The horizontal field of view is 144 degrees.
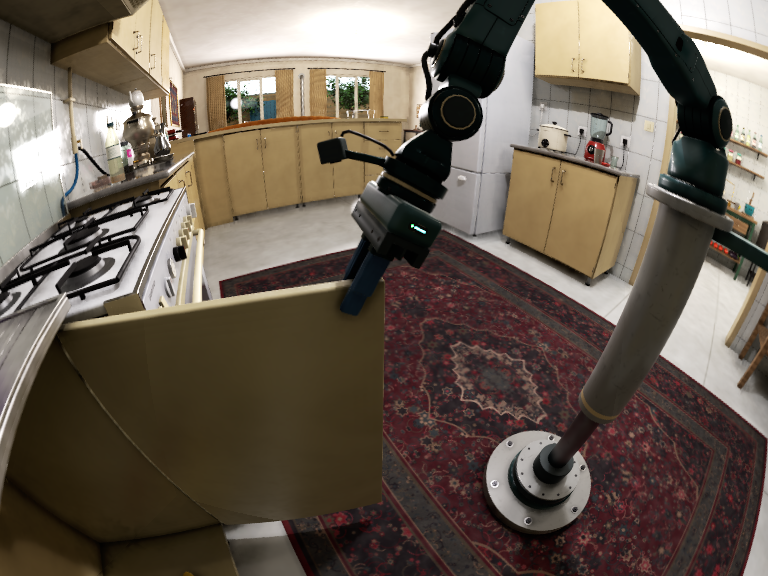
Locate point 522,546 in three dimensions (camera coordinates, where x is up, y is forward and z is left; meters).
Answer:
(-0.744, 0.596, -0.399)

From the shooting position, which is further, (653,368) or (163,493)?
(653,368)

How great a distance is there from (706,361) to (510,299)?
1.461 metres

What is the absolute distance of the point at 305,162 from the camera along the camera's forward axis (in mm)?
3106

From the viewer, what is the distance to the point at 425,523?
69.8 centimetres

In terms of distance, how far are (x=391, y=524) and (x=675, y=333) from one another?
2.074 meters

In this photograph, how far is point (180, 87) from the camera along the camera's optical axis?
4504 mm

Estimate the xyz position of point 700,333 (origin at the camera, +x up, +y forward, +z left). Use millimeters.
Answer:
(-327, 1340, -2275)

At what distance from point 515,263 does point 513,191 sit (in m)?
0.592

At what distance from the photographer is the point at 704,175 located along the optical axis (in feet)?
0.821

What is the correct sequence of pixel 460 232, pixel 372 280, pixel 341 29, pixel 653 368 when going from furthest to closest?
pixel 341 29, pixel 460 232, pixel 653 368, pixel 372 280

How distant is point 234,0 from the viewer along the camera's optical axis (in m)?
2.243

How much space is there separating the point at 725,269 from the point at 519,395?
4535mm

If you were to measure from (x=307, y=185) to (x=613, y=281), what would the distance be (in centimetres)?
317.2

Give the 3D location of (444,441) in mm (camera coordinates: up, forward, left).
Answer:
(-529, 952, -208)

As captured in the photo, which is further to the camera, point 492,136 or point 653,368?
point 492,136

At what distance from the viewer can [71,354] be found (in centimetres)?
24.1

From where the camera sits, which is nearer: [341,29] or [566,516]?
[566,516]

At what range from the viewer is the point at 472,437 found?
3.148 feet

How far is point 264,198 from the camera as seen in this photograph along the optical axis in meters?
3.061

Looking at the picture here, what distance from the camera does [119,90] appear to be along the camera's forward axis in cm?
123.7

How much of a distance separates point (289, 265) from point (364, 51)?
6.587m

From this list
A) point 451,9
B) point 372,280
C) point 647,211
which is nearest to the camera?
point 372,280
